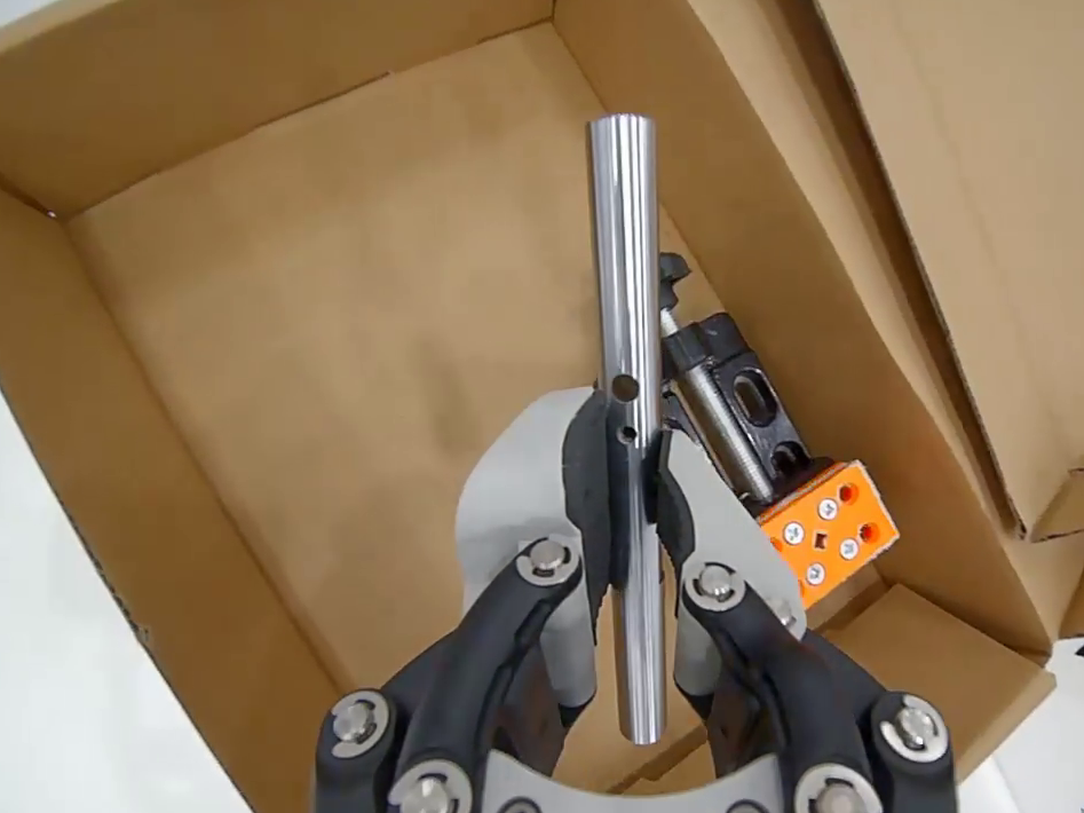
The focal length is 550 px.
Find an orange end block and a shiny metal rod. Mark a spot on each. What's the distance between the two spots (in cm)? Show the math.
Orange end block: at (831, 527), depth ≈ 18.4 cm
Shiny metal rod: at (623, 141), depth ≈ 10.9 cm
Gap across the image ≈ 11.3 cm
Depth gap = 18.4 - 10.9 = 7.5 cm
Total distance = √(gap across the image² + depth gap²) = √(11.3² + 7.5²) = 13.6 cm
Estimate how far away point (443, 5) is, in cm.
18.7
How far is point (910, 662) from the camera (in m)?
0.201
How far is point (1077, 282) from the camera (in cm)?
21.2
